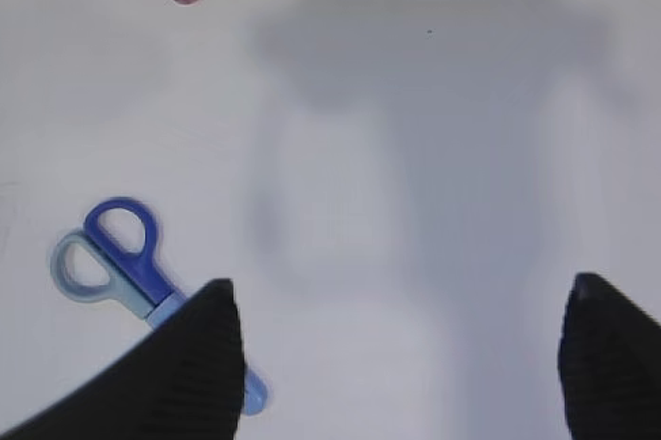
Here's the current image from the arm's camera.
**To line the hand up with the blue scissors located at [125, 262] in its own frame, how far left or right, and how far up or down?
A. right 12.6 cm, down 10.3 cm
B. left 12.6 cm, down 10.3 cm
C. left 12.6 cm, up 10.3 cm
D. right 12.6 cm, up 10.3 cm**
B

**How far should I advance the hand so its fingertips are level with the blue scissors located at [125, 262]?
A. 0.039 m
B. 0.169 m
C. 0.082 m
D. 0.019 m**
B

